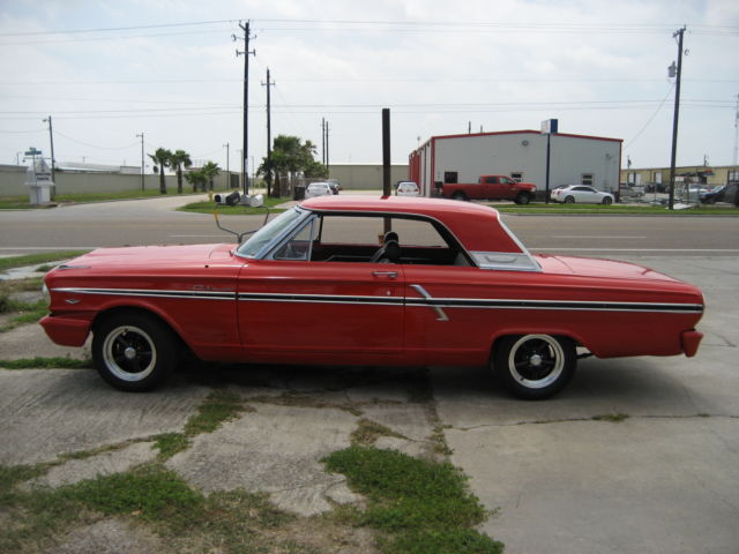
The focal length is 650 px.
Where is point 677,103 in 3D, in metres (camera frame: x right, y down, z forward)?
(15.92, -8.99, 33.50)

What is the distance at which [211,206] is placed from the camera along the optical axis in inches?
1296

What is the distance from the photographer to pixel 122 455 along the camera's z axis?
370 centimetres

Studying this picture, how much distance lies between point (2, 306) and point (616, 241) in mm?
13659

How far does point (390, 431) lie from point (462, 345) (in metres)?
0.87

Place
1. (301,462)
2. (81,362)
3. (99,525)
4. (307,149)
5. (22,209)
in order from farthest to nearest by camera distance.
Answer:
(307,149), (22,209), (81,362), (301,462), (99,525)

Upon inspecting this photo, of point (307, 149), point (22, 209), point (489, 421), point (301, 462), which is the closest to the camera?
point (301, 462)

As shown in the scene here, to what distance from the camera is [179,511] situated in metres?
3.08

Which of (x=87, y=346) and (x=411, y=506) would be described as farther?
(x=87, y=346)

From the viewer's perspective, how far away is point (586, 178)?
48.0m

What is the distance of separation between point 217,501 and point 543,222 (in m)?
20.7

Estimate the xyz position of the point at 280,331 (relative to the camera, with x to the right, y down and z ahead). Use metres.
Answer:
(-0.64, 0.39, 4.60)

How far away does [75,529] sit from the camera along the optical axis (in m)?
2.92

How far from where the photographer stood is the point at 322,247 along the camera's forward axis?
5754 mm

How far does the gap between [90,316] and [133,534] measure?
2.21 meters

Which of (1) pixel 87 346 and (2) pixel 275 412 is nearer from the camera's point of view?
(2) pixel 275 412

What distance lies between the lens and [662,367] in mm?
5645

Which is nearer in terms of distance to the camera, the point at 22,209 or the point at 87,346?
the point at 87,346

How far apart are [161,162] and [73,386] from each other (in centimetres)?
7031

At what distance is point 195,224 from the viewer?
20828 millimetres

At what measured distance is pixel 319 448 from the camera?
12.6ft

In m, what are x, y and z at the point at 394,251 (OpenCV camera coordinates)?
(0.19, -0.20, 4.91)

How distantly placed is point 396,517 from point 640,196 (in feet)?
169
